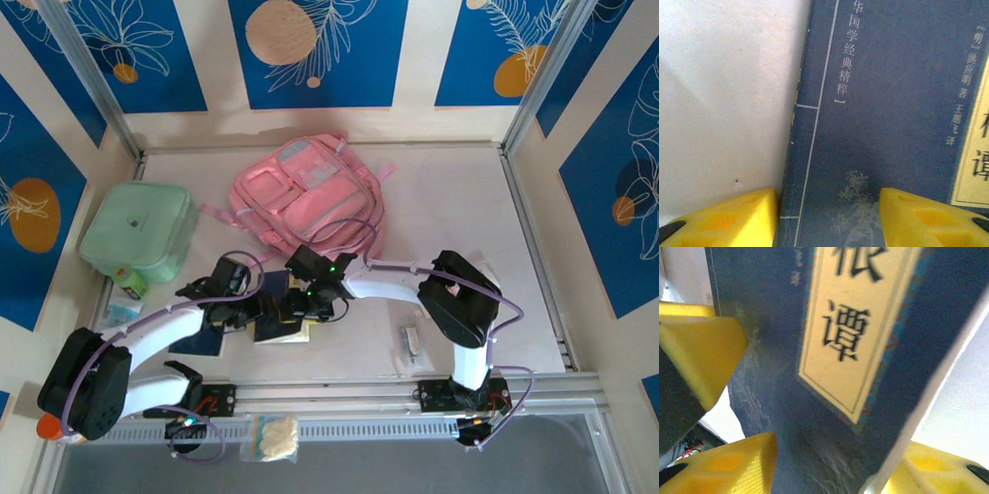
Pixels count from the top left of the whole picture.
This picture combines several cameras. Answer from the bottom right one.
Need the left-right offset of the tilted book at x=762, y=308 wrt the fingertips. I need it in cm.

Left by 2.9 cm

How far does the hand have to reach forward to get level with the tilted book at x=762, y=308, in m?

0.024 m

